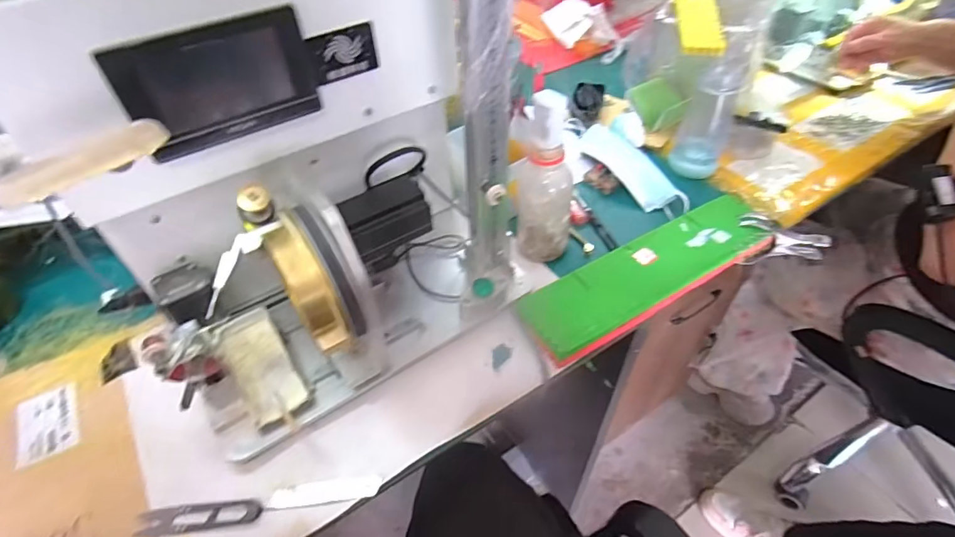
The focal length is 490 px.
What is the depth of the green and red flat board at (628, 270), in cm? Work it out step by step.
Edge pixels: (529, 330), (751, 209)
Real size ≈ 28.9 cm
Size in pixels = √((751 − 529)² + (330 − 209)²) = 253 px
Depth = focal length × real size / size in pixels = 490 × 28.9 / 253 = 56.0 cm
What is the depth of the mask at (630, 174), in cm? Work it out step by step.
Edge pixels: (592, 126), (684, 213)
Real size ≈ 17.8 cm
Size in pixels = √((684 − 592)² + (213 − 126)²) = 127 px
Depth = focal length × real size / size in pixels = 490 × 17.8 / 127 = 68.7 cm
